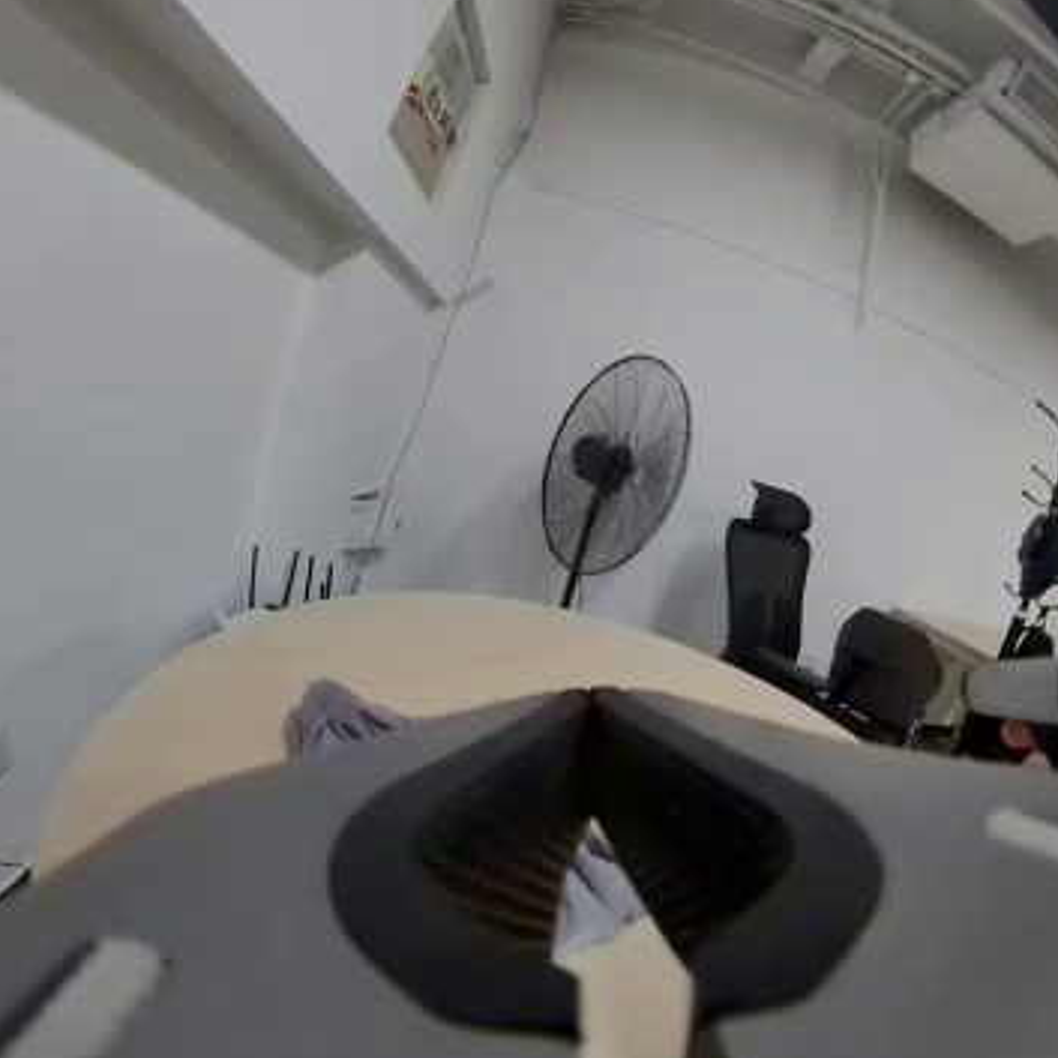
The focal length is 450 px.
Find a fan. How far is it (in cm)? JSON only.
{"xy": [615, 460], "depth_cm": 149.2}
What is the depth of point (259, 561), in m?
1.075
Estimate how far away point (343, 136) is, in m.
0.709
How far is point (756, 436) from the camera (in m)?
1.891
